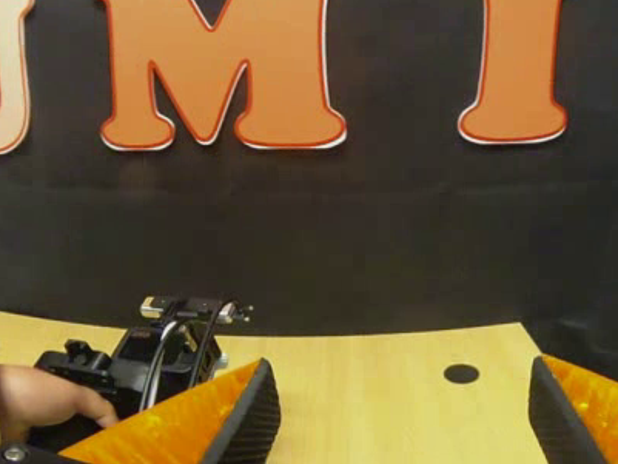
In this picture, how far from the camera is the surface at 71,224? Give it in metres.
0.77
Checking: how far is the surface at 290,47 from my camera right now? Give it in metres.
0.61
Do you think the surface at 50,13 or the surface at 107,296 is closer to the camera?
surface at 50,13
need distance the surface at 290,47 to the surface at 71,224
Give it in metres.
0.49
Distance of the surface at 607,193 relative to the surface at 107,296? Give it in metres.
0.87
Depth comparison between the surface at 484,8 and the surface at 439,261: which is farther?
surface at 439,261
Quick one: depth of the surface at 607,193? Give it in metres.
0.67
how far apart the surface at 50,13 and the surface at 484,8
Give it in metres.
0.65
